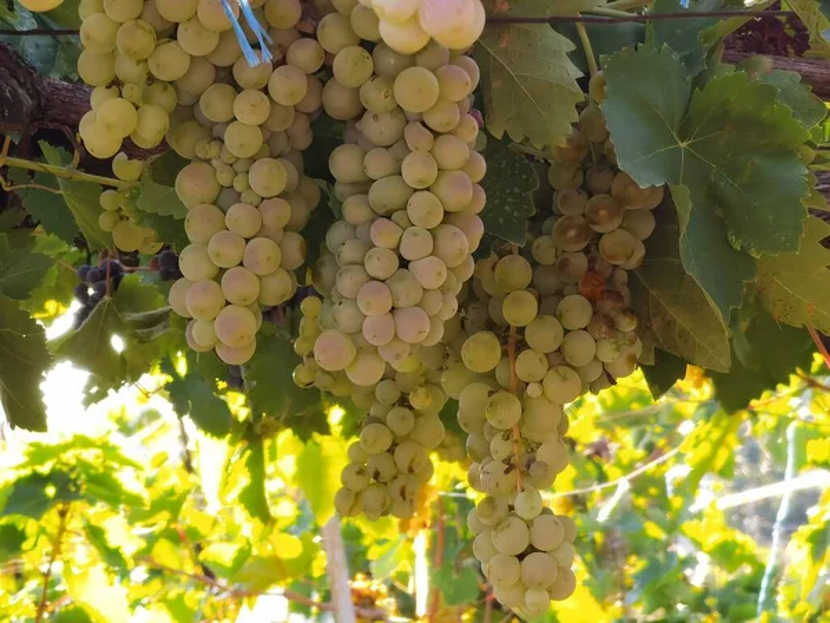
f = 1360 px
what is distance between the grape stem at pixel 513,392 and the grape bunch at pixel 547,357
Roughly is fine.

24mm

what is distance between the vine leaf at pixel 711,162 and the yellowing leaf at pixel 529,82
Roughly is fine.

98mm

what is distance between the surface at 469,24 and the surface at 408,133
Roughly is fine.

69mm

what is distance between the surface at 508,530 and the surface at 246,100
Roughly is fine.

226mm

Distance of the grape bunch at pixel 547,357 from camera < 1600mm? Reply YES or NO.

YES

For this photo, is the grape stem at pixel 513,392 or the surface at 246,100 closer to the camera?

The surface at 246,100

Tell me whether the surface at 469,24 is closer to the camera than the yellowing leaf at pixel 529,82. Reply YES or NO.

YES

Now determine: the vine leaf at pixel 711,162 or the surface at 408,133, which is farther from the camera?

The vine leaf at pixel 711,162

